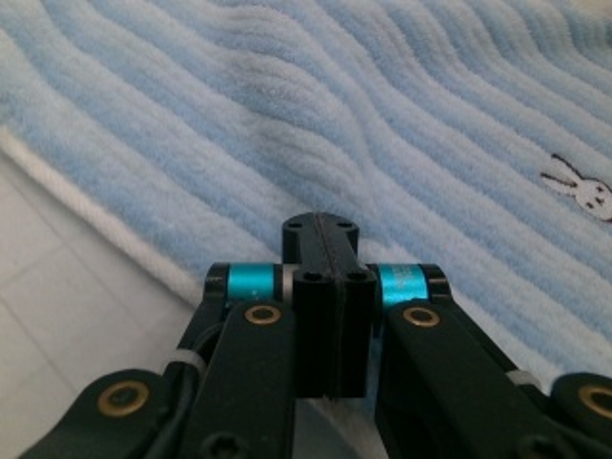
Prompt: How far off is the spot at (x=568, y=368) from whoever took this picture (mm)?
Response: 117 millimetres

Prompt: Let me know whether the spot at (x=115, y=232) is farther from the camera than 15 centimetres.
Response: no

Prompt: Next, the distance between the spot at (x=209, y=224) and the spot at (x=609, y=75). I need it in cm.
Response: 19.7 centimetres

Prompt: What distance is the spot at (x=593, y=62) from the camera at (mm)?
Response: 202 millimetres

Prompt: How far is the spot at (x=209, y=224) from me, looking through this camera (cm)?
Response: 11.8 centimetres

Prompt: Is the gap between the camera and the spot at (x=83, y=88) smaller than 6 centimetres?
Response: no

